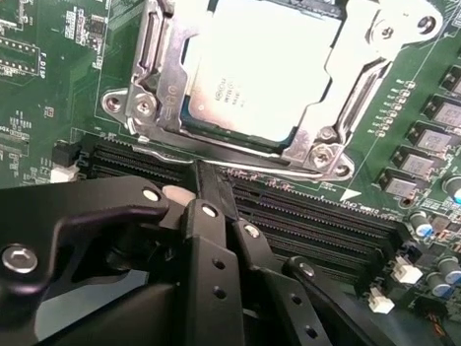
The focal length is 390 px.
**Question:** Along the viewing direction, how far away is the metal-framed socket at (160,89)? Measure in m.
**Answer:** 0.141 metres.

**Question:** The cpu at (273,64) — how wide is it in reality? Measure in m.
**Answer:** 0.045 metres.

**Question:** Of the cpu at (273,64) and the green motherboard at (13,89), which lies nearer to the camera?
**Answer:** The cpu.

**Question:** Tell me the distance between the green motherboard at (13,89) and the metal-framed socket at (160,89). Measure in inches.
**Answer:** 2.4 inches.

